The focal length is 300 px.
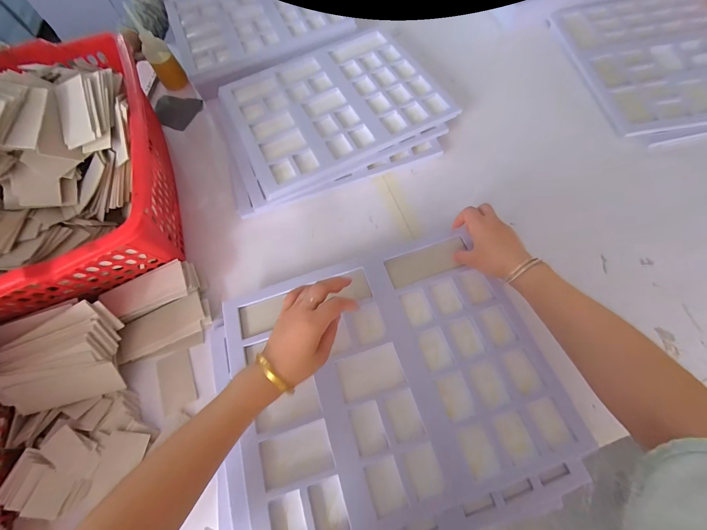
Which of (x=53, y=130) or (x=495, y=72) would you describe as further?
(x=495, y=72)

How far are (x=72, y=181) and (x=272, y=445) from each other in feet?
1.77

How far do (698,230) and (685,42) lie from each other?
49.5 cm

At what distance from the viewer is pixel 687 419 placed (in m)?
0.23

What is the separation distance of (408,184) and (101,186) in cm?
55.0

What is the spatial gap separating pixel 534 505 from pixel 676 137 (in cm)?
70.3

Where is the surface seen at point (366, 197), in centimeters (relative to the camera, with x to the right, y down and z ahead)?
(2.6, -13.4, 59.2)

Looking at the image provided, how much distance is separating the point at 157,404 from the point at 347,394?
301 millimetres

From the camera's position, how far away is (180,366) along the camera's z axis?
48.3 cm

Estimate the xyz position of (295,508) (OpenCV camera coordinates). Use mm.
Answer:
(-70, 294, 358)

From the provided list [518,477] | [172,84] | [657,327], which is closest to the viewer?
[518,477]

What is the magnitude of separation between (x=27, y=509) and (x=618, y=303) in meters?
0.89

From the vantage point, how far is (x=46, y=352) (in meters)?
0.45

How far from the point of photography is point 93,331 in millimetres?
437

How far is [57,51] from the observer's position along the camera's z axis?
22.15 inches

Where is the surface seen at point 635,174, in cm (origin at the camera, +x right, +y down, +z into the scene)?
(55.2, -17.8, 58.1)

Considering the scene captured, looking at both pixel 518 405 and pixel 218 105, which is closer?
pixel 518 405

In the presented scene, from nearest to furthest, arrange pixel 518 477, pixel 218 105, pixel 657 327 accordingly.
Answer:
1. pixel 518 477
2. pixel 657 327
3. pixel 218 105

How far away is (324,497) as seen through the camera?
14.27 inches

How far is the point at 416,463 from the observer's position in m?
0.37

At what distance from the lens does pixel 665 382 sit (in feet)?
0.79

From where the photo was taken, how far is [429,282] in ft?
1.53

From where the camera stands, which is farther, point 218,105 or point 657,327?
point 218,105
